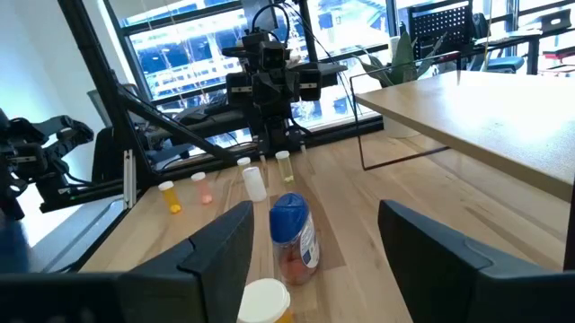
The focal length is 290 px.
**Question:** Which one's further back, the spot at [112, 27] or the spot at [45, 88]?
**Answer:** The spot at [112, 27]

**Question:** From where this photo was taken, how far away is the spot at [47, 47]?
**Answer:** 274 cm

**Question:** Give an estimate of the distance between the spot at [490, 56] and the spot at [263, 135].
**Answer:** 372 cm

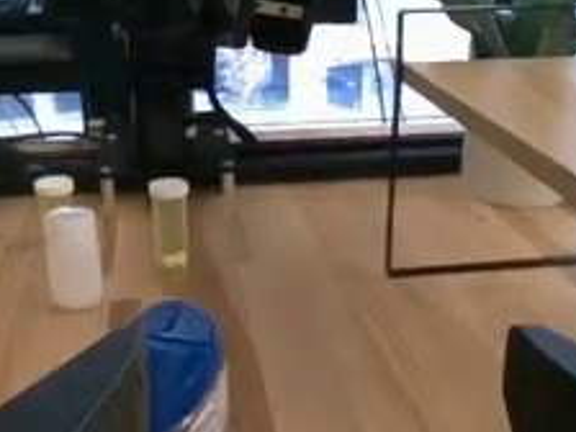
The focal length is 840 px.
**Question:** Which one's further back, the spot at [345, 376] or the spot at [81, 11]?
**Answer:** The spot at [81, 11]

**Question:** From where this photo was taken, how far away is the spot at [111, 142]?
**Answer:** 76 cm

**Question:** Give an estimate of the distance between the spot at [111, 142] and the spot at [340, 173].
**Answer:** 21 cm

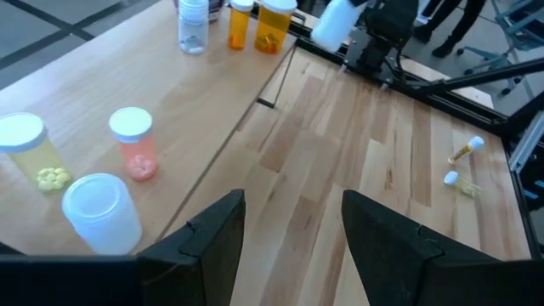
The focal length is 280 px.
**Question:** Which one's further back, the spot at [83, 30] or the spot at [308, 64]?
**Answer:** The spot at [83, 30]

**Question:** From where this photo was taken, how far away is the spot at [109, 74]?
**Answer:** 29 cm

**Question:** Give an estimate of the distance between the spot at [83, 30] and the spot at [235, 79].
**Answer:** 213 cm

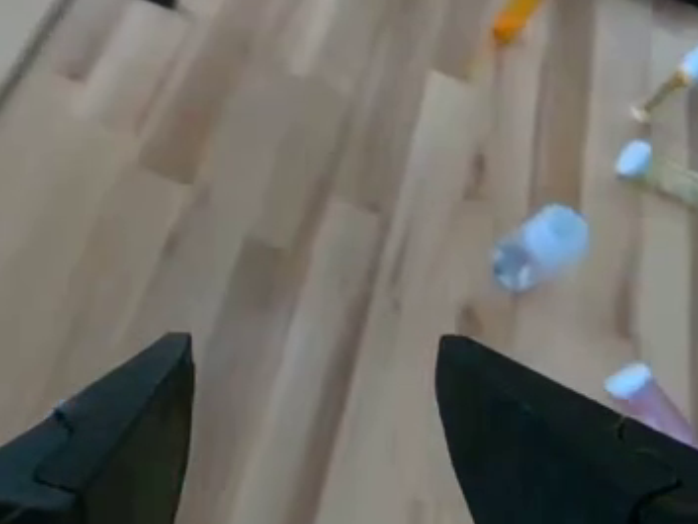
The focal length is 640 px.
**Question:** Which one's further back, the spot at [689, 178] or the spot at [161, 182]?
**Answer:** The spot at [689, 178]

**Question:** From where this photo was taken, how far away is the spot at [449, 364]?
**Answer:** 10 cm

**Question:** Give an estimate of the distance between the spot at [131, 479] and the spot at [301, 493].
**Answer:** 29 cm

